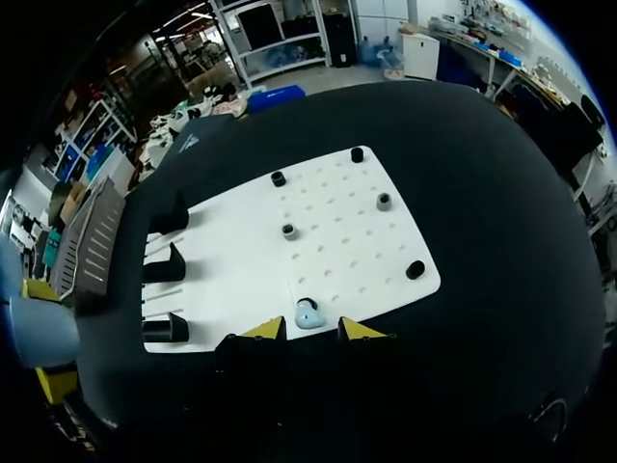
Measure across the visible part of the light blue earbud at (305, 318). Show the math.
Actual size ≈ 1.3 cm
Opposite edges: (298, 325), (316, 308)
Apparent size = sqrt((316 - 298)^2 + (325 - 308)^2) = 25 px
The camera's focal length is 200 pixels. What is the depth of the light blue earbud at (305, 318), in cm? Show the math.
Distance = focal length * actual size / apparent size = 200 * 1.3 / 25 = 10.4 cm
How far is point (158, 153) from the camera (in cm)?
60.9
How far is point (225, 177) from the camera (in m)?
0.227
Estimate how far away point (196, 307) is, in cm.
15.6
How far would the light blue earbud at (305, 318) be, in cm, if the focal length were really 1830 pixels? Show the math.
Distance = focal length * actual size / apparent size = 1830 * 1.3 / 25 = 95.2 cm
